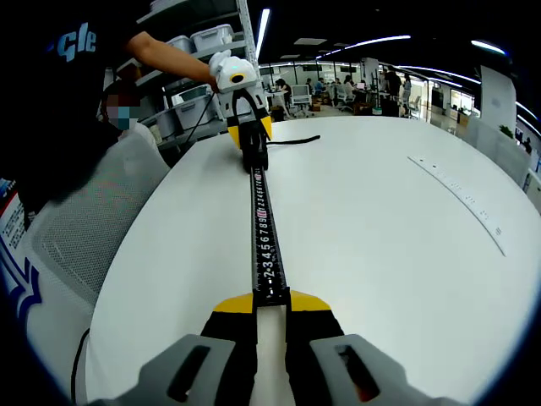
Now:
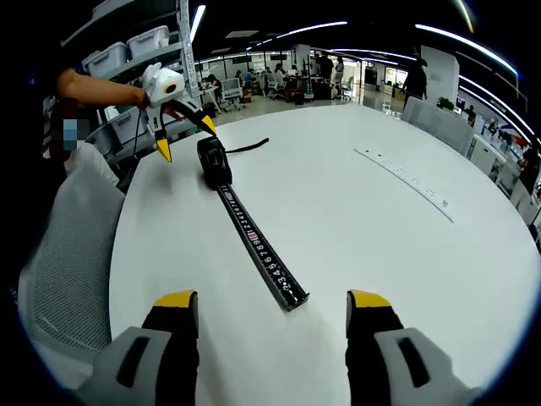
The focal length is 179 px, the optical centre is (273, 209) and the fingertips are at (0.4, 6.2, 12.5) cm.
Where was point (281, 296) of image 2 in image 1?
[256, 281]
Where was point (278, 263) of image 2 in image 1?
[274, 246]
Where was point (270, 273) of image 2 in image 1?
[258, 253]
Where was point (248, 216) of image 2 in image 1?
[267, 196]
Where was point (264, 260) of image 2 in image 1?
[259, 239]
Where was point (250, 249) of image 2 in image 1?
[253, 225]
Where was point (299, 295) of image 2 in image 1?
[278, 287]
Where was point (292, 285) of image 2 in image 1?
[276, 274]
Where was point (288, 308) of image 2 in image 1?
[259, 297]
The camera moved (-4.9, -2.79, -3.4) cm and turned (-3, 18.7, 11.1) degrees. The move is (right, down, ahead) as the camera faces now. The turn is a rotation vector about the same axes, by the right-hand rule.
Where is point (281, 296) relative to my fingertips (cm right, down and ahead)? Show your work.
Same point in image 1: (256, 281)
Lens distortion: small
Corrected for the turn = (256, 281) rotated by (3, -18.7, -11.1) degrees = (209, 283)
Disparity in x = 209 - 281 = -72 px
Pixels from centre = 209 - 273 = -64 px
Depth = (focal length × move right - pixels from centre × move ahead) / disparity = (179 × (-4.9) - (-64) × (-3.4)) / (-72) = (-877.1 - 217.6) / (-72) = -1094.7 / (-72) = 15.2 cm
Right of the camera ≈ 0.7 cm
Down from the camera ≈ 8.0 cm
From the fingertips = (right, down, depth) - fingertips = (0.7, 8.0, 15.2) - (0.4, 6.2, 12.5) = (0.3, 1.8, 2.7) cm
Would the fingertips close on that exact spot? no
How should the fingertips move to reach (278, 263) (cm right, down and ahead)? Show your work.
Same point in image 1: (274, 246)
Lens distortion: small
Corrected for the turn = (274, 246) rotated by (3, -18.7, -11.1) degrees = (221, 243)
Disparity in x = 221 - 278 = -57 px
Pixels from centre = 221 - 273 = -52 px
Depth = (focal length × move right - pixels from centre × move ahead) / disparity = (179 × (-4.9) - (-52) × (-3.4)) / (-57) = (-877.1 - 176.8) / (-57) = -1053.9 / (-57) = 18.5 cm
Right of the camera ≈ 0.5 cm
Down from the camera ≈ 5.8 cm
From the fingertips = (right, down, depth) - fingertips = (0.5, 5.8, 18.5) - (0.4, 6.2, 12.5) = (0.1, -0.4, 6.0) cm
Would the fingertips close on that exact spot? no
